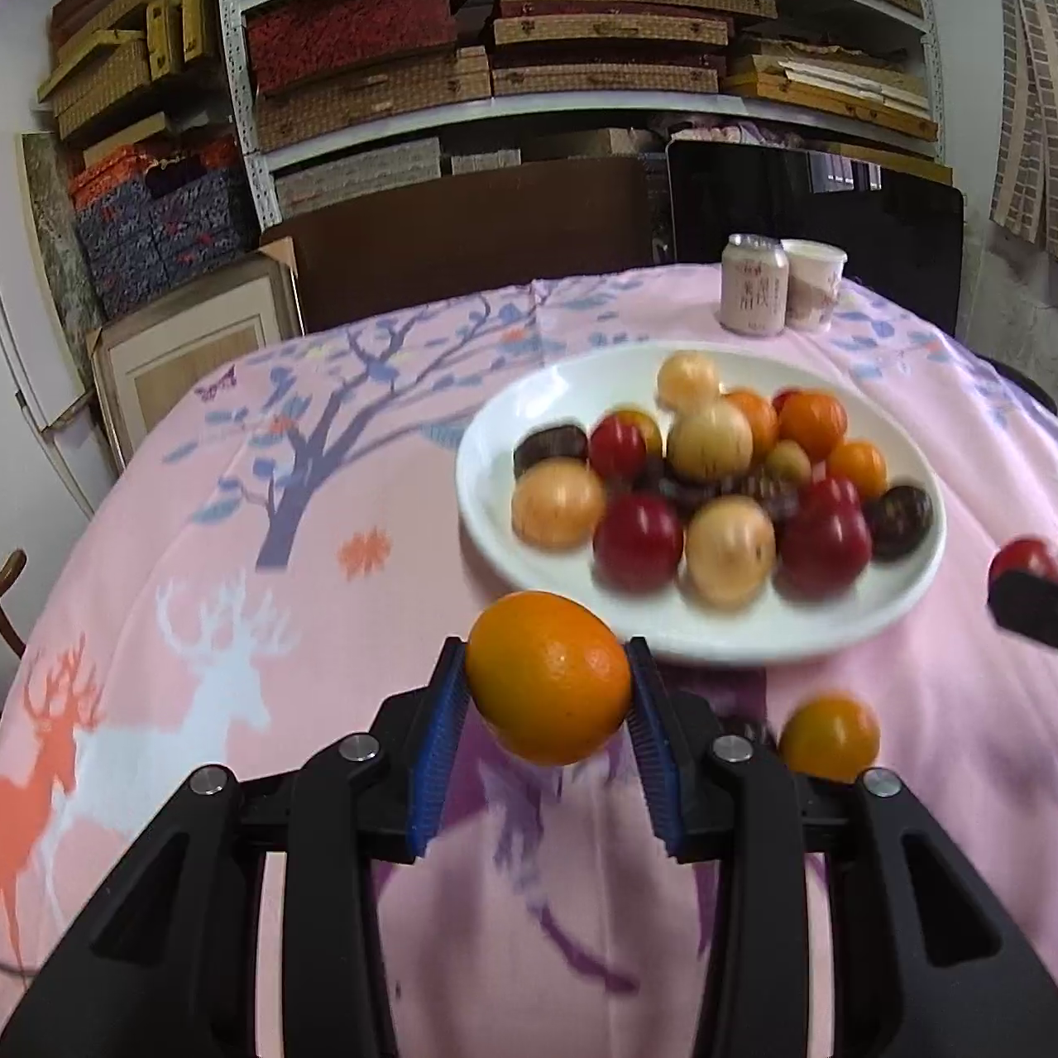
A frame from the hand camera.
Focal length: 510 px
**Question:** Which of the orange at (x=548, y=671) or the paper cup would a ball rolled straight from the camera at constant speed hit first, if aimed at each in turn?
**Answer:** The orange.

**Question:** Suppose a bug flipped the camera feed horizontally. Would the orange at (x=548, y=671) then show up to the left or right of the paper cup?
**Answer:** Right.

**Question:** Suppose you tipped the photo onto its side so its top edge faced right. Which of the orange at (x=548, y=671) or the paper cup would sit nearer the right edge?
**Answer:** The paper cup.

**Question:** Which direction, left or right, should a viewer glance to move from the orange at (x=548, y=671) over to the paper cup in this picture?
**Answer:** Right.

